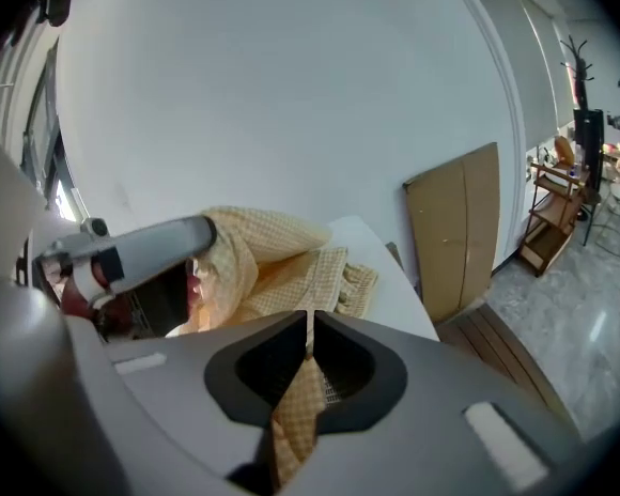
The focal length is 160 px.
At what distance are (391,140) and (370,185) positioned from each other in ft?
0.565

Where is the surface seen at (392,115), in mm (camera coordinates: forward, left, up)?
(394, -273, 428)

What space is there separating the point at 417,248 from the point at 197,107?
959 mm

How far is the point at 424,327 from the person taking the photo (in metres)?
0.120

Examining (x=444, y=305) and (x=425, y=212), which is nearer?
(x=425, y=212)

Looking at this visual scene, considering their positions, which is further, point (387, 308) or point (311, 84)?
point (311, 84)

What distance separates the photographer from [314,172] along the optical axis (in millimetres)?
484

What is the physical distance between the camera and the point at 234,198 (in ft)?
1.671

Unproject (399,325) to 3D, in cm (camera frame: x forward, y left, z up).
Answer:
(13.4, -8.3, -7.4)

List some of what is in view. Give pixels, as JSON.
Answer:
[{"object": "pants", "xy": [296, 404]}]

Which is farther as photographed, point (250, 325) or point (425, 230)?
point (425, 230)

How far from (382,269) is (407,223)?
492 millimetres

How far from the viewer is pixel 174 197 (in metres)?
0.491

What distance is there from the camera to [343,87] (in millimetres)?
351

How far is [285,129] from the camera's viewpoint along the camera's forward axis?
0.415 meters

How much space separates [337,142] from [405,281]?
1.503ft

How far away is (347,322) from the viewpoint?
9.3 cm

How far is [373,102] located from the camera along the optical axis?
374 mm
